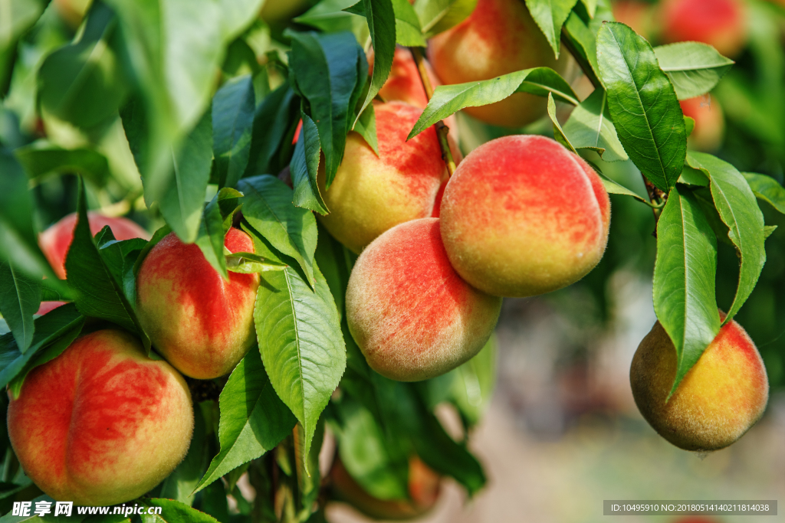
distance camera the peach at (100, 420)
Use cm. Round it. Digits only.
32
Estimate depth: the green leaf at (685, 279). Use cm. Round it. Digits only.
32
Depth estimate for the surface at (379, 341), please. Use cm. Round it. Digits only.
34
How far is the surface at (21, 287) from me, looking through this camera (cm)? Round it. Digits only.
32
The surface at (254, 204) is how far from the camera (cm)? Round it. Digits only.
35
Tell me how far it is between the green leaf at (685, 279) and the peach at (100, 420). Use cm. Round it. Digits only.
25
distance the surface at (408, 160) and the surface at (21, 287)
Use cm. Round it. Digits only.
18
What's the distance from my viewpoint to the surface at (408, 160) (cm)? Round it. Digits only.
37
